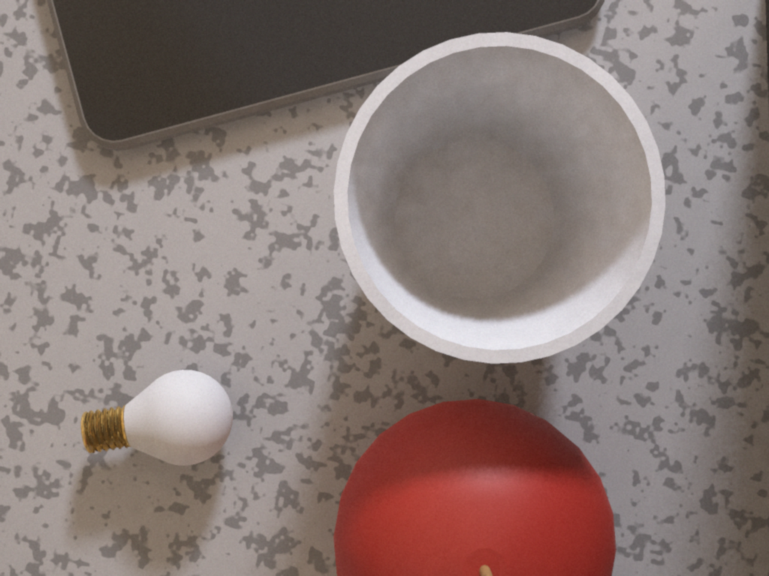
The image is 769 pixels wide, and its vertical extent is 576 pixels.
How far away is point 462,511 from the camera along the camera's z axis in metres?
0.263

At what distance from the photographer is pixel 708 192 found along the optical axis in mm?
328

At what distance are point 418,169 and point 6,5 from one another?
0.127 m

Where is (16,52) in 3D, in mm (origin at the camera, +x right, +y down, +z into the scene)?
(-106, -68, 328)

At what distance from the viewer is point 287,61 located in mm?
320

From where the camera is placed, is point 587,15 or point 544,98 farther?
point 587,15

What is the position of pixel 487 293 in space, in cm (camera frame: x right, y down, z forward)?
(2.9, 0.2, 32.4)

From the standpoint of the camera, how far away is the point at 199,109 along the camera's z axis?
0.320 metres

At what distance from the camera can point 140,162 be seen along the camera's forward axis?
0.328 m

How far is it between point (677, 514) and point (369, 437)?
3.57 inches

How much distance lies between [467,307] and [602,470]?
6.5 cm

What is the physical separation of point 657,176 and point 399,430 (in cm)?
8.9

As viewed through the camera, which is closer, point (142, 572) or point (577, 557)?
point (577, 557)

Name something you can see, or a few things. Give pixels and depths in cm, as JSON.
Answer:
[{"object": "cup", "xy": [499, 197], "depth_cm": 32.4}]

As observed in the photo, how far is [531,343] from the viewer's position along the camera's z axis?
0.255m

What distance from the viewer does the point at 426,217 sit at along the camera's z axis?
0.324 meters

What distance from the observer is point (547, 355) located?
0.828 feet

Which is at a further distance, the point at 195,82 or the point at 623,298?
the point at 195,82
